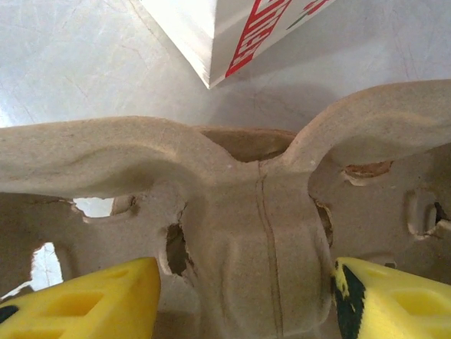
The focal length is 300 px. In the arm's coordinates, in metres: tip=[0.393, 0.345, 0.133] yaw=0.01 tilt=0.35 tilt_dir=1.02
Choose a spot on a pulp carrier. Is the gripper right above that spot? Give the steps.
Pulp carrier: at (253, 227)
Where the gripper would land: (246, 273)
Gap right in the picture ≈ 0.001 m
Gap up in the picture ≈ 0.017 m
Picture right, in the arm's axes = (cos(yaw), sin(yaw)) = (cos(0.01), sin(0.01)) = (1.000, 0.010)
Picture up, in the arm's axes = (-sin(yaw), cos(yaw)) = (-0.010, 1.000)
Move = gap right * picture right + gap up * picture up = 0.001 * (1.000, 0.010) + 0.017 * (-0.010, 1.000) = (0.001, 0.017) m
Goal = tip + move = (0.393, 0.345) + (0.001, 0.017) = (0.394, 0.362) m
Length of the move = sqrt(0.001^2 + 0.017^2) = 0.017 m
Lined up (within 0.02 m)? 0.017 < 0.02, so yes
